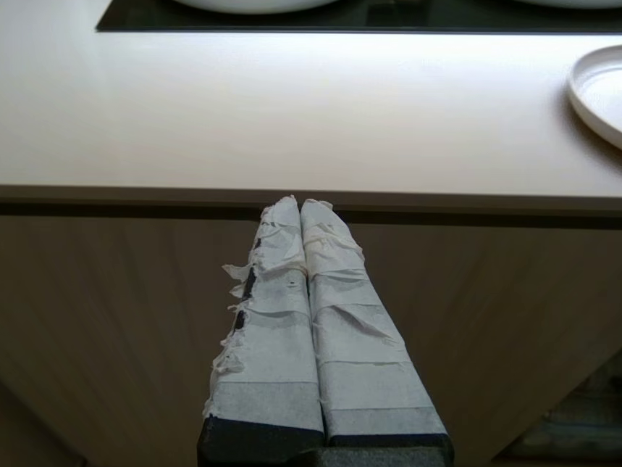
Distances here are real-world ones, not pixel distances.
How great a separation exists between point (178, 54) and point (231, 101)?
11.4 cm

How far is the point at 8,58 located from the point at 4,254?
0.236m

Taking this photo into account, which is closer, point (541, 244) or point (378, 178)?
point (378, 178)

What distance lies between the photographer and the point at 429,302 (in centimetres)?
52.1

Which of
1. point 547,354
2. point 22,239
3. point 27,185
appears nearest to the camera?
point 27,185

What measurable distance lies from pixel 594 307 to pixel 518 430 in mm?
366

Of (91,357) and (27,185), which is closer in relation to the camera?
(27,185)

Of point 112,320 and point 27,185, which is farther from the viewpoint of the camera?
point 112,320

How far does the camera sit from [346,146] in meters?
0.441

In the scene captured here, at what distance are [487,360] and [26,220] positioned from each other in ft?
1.822

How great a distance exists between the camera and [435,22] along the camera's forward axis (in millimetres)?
610

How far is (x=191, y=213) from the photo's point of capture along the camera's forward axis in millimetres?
415

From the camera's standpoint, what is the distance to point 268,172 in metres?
0.410

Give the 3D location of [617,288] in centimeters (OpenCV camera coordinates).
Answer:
(30.6, 5.6, 50.6)

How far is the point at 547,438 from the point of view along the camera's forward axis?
39.70 inches

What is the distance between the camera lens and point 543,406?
28.33 inches

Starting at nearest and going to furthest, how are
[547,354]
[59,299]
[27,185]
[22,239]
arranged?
[27,185] < [22,239] < [59,299] < [547,354]

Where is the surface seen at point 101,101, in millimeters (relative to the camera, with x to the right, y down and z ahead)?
(-215, -136, 466)

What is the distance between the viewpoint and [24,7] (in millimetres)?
591

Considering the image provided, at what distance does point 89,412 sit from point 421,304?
59.4cm

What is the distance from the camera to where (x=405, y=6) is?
24.95 inches

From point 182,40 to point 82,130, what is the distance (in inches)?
7.49

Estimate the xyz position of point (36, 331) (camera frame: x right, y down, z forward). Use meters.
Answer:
(-0.346, 0.124, 0.556)
